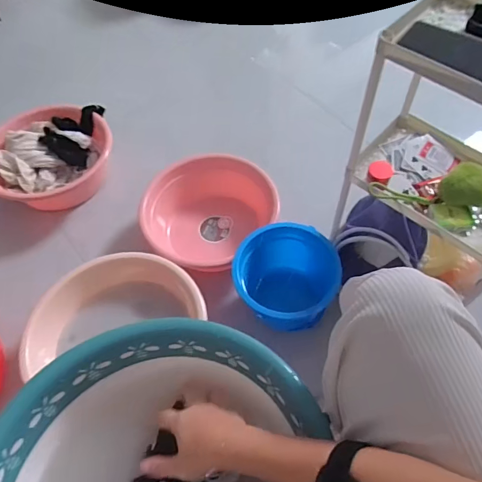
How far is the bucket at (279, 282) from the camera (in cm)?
83.3
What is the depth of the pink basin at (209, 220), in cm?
96.8
